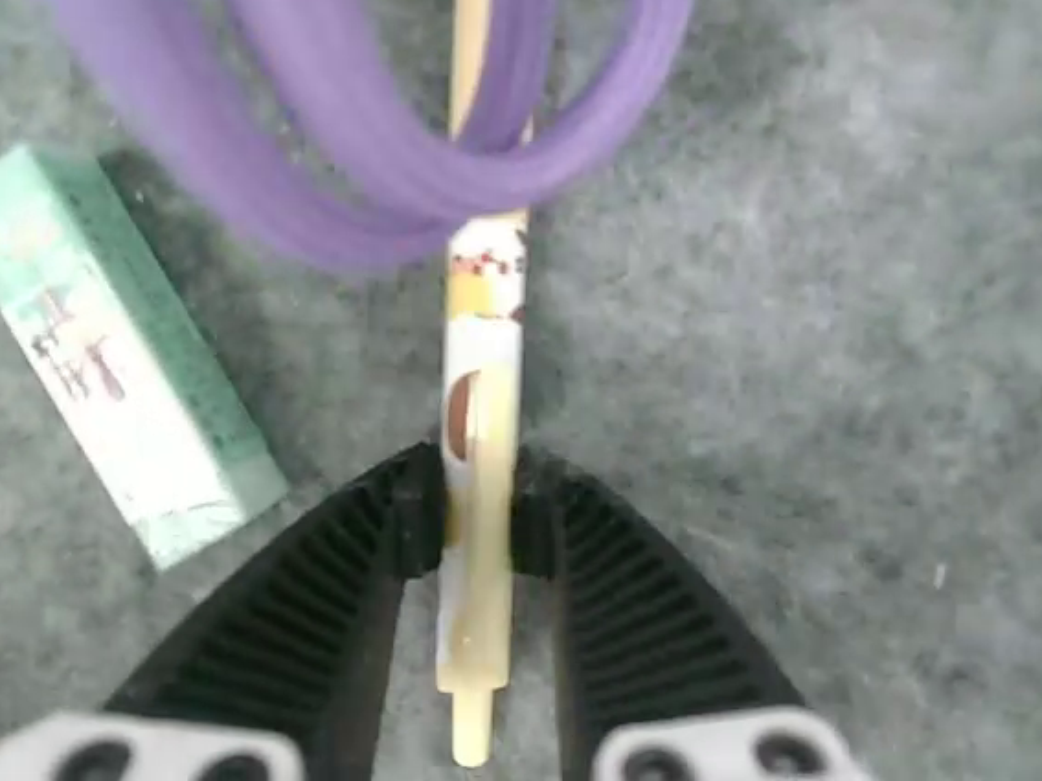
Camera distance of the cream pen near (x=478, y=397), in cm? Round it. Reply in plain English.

From the viewpoint of this photo, the cream pen near (x=478, y=397) is 12 centimeters away.

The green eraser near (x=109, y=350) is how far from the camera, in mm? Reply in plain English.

The green eraser near (x=109, y=350) appears at a camera distance of 114 millimeters.

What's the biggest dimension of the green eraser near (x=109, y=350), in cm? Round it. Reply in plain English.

The maximum extent of the green eraser near (x=109, y=350) is roughly 6 centimeters.

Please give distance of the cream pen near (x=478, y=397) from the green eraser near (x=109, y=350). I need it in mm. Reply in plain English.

Measured in 3D, the distance from the cream pen near (x=478, y=397) to the green eraser near (x=109, y=350) is 51 millimeters.

